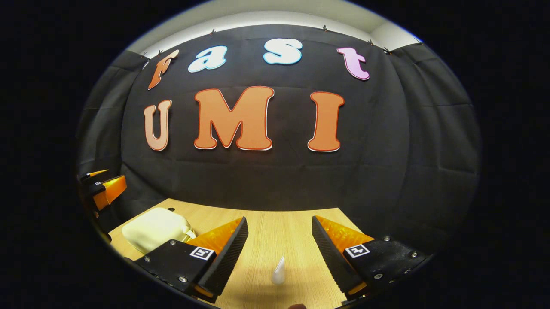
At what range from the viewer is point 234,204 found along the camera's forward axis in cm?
66.5

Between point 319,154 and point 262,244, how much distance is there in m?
0.500

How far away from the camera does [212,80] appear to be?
0.471 metres

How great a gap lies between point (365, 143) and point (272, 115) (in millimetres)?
500

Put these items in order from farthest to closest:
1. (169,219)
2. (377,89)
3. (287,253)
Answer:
(377,89) → (287,253) → (169,219)

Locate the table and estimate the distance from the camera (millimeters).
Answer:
(279, 231), 523 millimeters

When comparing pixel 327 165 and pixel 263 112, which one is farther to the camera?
pixel 327 165

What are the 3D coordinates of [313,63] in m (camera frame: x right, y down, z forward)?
(0.178, -0.502, 0.479)

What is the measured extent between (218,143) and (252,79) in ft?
1.136

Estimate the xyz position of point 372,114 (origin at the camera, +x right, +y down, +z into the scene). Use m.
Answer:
(0.511, -0.265, 0.563)

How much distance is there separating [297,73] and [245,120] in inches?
13.17

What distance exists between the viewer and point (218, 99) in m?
0.496

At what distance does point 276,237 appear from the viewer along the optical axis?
0.483m

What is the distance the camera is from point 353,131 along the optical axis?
58.5 cm

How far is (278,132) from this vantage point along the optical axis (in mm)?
564

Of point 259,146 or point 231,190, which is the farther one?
point 231,190

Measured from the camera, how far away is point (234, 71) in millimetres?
471

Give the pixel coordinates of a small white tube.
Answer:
(279,271)

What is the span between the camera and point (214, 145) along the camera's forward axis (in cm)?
55.7
